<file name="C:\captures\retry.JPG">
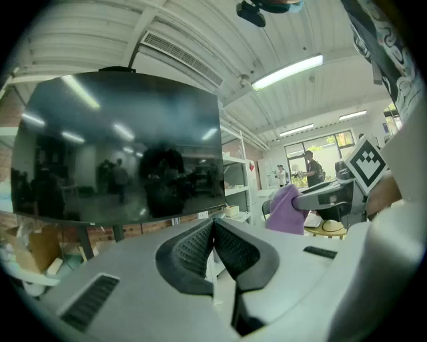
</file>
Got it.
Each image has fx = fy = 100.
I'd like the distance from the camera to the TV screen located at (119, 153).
32.5 cm.
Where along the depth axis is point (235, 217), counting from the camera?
137.9 cm.
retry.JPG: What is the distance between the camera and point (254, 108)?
234.4 cm.
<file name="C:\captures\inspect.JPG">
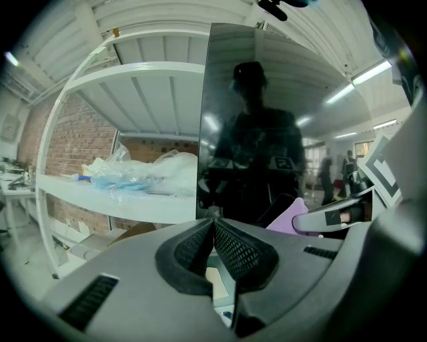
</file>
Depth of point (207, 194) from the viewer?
16.6 cm.
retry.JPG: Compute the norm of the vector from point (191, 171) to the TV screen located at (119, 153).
32.6 cm.
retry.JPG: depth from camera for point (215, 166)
56.0 cm.
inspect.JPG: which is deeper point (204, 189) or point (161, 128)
Point (161, 128).
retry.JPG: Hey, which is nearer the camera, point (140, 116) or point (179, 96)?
Point (140, 116).
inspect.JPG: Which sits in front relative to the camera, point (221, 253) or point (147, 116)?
Point (221, 253).
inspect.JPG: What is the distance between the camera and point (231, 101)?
16.3 cm.
